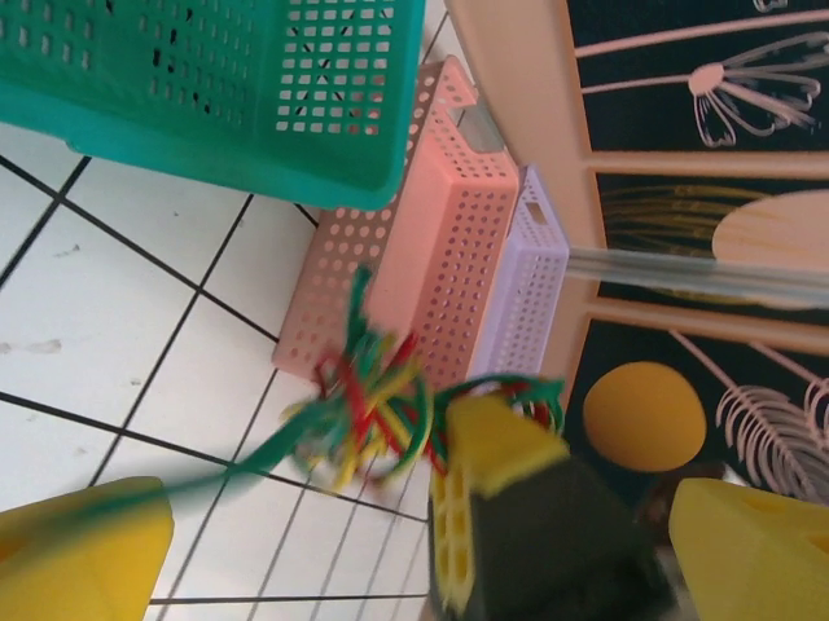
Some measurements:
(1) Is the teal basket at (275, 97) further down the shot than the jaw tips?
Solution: Nope.
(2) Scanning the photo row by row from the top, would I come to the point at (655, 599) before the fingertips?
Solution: Nope.
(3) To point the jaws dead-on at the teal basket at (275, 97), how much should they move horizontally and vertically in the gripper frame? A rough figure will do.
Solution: You'd move 0.10 m to the left and 0.05 m up.
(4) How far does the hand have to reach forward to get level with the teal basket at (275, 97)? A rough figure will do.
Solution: The teal basket at (275, 97): 0.31 m.
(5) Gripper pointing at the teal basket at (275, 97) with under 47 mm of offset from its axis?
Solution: nope
